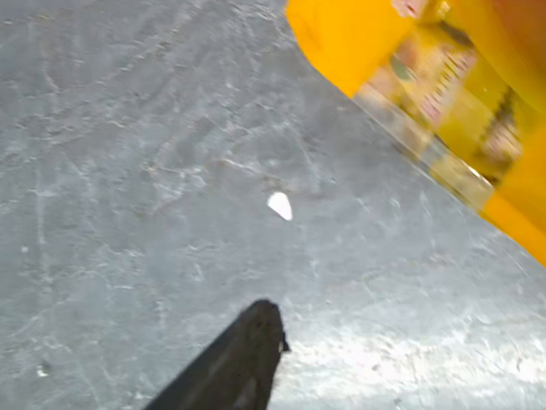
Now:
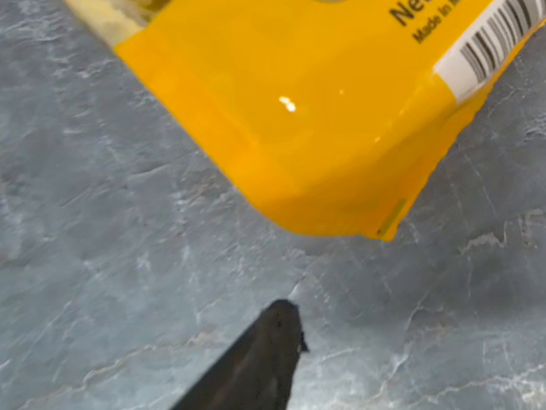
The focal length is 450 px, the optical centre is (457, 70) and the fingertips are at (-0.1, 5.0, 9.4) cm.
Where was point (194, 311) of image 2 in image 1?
[429, 238]
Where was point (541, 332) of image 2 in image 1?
out of view
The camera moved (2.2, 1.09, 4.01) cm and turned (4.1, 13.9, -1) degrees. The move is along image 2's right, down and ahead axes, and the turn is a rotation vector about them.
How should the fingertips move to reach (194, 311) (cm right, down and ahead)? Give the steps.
Same point in image 1: (429, 238)
Lens distortion: small
With the camera's turn undone = (429, 238) rotated by (-4.1, -13.9, 1) degrees = (309, 284)
Parallax in x = 309 − 194 = 115 px
Pixels from centre = 309 − 457 = -148 px
Depth = (focal length × move right − pixels from centre × move ahead) / parallax = (450 × 2.2 − (-148) × 4.01) / 115 = (990 − (-593.48)) / 115 = 1583.48 / 115 = 13.8 cm
Right of the camera ≈ -8.2 cm
Down from the camera ≈ 7.0 cm
From the fingertips = (right, down, depth) − fingertips = (-8.2, 7.0, 13.8) − (-0.1, 5.0, 9.4) = (-8.1, 2.0, 4.4) cm
Between the fingers? no
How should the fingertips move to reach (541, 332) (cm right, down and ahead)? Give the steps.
Same point in image 1: out of view, so can't triangulate
Depth ≈ 14.7 cm
Right of the camera ≈ 2.7 cm
Down from the camera ≈ 8.0 cm
From the fingertips = (right, down, depth) − fingertips = (2.7, 8.0, 14.7) − (-0.1, 5.0, 9.4) = (2.8, 3.0, 5.3) cm
Between the fingers? no
